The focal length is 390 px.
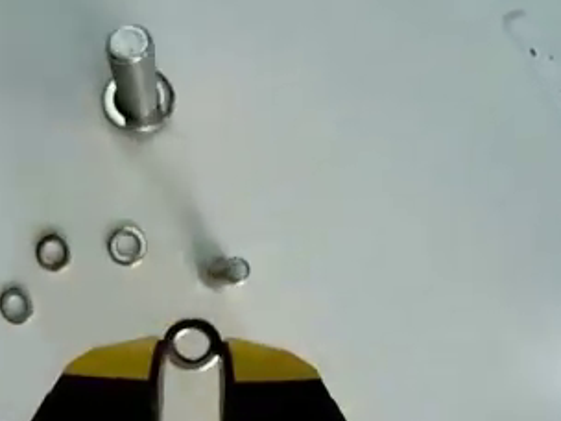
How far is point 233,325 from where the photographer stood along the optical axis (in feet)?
0.60

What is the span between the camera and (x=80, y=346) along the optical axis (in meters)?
0.16

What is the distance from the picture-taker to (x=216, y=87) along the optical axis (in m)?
0.20

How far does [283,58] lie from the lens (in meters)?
0.22

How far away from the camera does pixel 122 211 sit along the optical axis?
0.18 metres

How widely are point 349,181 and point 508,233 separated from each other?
0.13 m

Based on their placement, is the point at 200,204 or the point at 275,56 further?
the point at 275,56

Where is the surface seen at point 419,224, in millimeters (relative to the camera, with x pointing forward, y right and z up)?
(222, 83, -9)

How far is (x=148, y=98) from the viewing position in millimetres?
160

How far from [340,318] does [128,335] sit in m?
0.11

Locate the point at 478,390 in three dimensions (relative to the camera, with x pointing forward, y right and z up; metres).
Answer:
(0.216, 0.138, -0.118)

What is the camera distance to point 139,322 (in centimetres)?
17.3

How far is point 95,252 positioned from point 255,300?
3.21 inches

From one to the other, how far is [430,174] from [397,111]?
43 mm

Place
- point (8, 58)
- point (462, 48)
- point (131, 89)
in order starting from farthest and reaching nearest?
1. point (462, 48)
2. point (8, 58)
3. point (131, 89)

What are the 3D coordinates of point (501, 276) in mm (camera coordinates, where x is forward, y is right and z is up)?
(234, 152, -46)

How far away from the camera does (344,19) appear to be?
238 millimetres

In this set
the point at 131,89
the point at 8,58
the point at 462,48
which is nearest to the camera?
the point at 131,89

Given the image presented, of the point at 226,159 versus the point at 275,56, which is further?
the point at 275,56

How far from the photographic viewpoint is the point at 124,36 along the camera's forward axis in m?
0.13

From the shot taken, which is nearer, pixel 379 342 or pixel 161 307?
pixel 161 307

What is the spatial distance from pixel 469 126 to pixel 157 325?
0.760 feet

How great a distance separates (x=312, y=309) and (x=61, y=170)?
0.479ft
